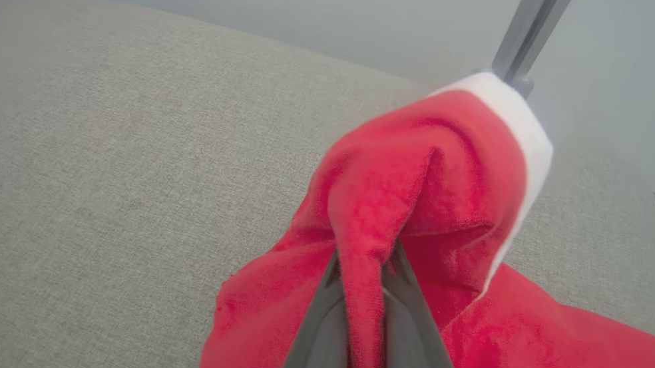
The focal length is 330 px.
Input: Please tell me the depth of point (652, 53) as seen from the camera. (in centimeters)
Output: 44.3 centimeters
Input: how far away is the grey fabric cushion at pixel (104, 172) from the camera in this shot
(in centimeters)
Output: 25.9 centimeters
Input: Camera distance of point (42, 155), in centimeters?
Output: 27.0 centimeters
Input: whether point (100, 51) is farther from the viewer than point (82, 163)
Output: Yes
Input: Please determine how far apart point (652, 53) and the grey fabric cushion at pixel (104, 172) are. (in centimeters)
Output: 70.3 centimeters
